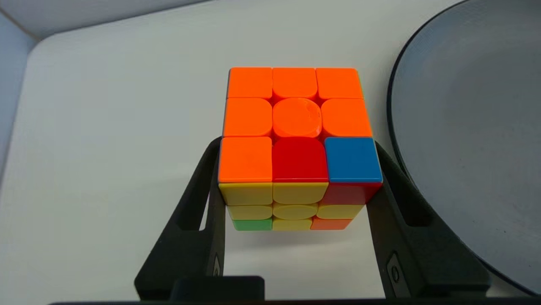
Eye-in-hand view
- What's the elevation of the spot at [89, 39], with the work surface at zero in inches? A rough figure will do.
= 0
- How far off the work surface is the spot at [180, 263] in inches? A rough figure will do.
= 5
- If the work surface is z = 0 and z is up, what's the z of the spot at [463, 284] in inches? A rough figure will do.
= 5
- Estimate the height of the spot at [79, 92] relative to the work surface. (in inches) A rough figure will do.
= 0
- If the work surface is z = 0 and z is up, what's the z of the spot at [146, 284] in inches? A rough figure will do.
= 5
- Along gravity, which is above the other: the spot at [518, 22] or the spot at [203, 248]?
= spot at [203, 248]
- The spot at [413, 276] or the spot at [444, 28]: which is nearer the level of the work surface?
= spot at [444, 28]
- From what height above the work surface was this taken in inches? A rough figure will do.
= 8
